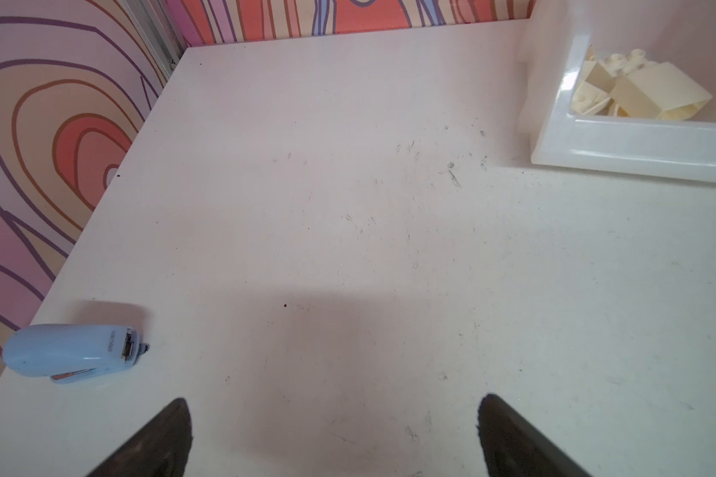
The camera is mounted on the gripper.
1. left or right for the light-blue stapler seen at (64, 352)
Left.
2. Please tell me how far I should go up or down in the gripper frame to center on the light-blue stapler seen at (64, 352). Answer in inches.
1.2 in down.
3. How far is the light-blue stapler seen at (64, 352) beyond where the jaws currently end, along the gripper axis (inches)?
2.2 in.
